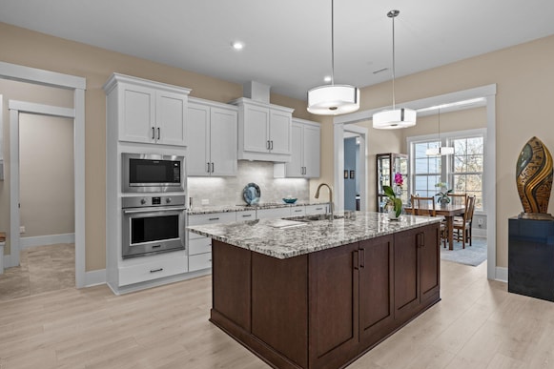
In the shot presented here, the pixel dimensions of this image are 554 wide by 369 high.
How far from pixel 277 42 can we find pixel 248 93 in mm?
1500

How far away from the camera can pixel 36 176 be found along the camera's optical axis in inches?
241

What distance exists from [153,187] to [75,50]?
6.06ft

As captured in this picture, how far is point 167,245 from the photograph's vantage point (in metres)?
3.84

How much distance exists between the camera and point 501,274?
13.1 feet

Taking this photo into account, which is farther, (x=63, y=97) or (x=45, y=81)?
(x=63, y=97)

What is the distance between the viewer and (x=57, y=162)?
6.36 metres

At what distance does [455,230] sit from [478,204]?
46.8 inches

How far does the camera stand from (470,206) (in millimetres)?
5948

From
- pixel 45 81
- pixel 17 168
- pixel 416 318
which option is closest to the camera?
pixel 416 318

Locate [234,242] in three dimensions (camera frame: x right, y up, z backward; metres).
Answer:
(-0.27, -0.36, -1.97)

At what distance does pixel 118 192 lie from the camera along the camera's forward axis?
3518 millimetres

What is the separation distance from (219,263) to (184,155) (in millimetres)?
1810

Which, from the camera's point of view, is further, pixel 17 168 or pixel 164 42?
pixel 17 168

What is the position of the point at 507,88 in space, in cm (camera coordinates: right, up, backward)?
(286, 120, -392)

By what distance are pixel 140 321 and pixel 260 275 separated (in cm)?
138

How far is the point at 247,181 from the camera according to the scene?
17.6ft

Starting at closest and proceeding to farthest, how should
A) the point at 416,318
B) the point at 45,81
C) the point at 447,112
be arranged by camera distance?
the point at 416,318 → the point at 45,81 → the point at 447,112

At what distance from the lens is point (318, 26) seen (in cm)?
334

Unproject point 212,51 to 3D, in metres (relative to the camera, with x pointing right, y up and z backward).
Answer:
(-0.83, 1.69, -3.98)

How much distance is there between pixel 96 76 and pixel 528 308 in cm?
536

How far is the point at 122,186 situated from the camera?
3.54m

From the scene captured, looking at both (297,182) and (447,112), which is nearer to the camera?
(297,182)
